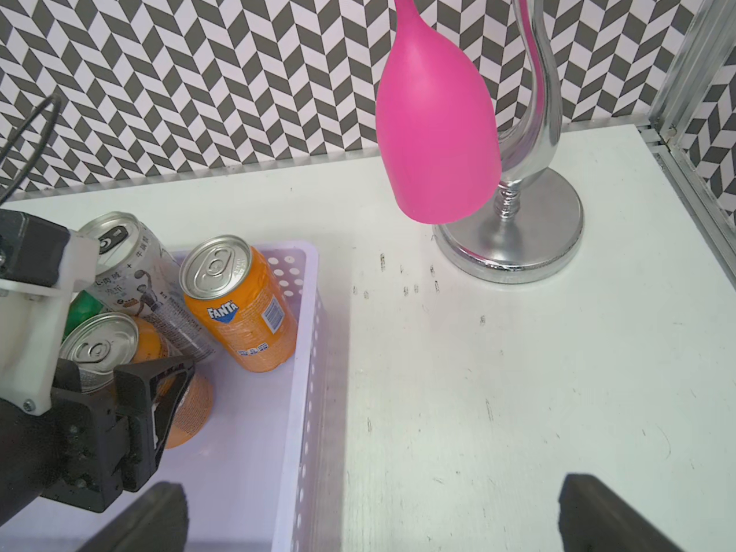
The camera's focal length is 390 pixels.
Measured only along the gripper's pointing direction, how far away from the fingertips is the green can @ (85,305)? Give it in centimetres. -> Roughly 18.0 centimeters
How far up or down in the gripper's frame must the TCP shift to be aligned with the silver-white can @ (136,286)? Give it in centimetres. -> Down 4.5 centimeters
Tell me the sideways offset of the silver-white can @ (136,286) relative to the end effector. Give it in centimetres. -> Left 15.4 centimeters
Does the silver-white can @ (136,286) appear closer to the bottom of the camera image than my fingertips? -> No
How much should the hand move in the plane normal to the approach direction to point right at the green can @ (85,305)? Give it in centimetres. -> Left 19.7 centimeters and down 6.1 centimeters
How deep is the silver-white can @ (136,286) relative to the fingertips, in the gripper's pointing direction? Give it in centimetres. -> Roughly 17.7 centimeters
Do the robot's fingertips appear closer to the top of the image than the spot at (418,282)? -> No
